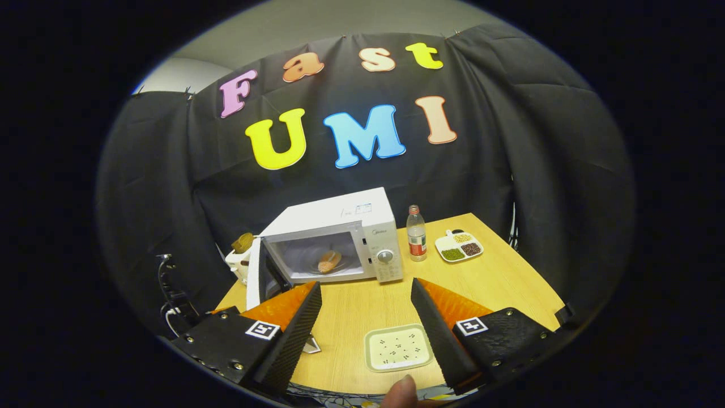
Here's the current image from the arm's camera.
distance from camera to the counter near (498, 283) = 14.7 in.
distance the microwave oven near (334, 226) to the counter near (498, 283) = 20.3 in.
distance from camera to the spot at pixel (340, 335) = 13.6 in.
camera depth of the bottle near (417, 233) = 21.0 in.
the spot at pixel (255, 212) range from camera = 33.1 in.
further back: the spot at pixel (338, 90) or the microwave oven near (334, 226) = The spot at pixel (338, 90).
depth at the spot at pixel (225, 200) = 31.1 in.
